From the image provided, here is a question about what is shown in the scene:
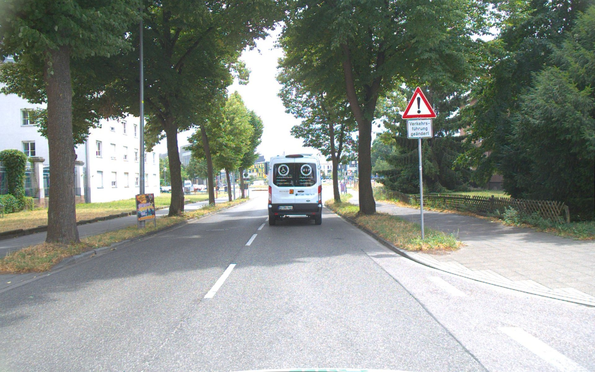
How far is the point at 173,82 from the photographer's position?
71.5 feet

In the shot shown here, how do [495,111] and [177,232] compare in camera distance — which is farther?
[495,111]

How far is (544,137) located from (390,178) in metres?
31.4

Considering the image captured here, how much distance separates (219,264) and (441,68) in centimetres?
1153

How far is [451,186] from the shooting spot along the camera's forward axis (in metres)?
44.2

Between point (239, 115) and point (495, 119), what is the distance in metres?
26.4

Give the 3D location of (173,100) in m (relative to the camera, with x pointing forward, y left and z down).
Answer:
(22.21, 5.73, -3.48)

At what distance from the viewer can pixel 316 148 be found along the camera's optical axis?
1333 inches

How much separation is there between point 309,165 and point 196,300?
1131cm

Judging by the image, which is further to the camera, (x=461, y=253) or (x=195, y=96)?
(x=195, y=96)

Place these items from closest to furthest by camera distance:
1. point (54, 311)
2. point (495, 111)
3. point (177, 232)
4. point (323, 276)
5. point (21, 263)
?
point (54, 311) < point (323, 276) < point (21, 263) < point (177, 232) < point (495, 111)

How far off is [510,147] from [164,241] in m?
11.9

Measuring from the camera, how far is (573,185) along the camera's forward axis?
14.3 m

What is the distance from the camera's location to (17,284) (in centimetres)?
838

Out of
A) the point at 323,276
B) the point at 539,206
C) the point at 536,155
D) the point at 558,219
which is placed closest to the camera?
the point at 323,276

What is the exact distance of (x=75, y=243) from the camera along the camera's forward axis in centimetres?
1169

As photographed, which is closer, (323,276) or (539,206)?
(323,276)

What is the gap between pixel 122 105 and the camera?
21.7 metres

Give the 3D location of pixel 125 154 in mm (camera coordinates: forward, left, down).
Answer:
(54412, 19231, -2985)

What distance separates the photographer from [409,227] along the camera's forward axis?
50.4ft

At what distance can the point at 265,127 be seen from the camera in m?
54.8

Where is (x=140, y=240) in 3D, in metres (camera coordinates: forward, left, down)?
(14.98, 4.85, 1.64)

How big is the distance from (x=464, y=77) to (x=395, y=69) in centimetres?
264
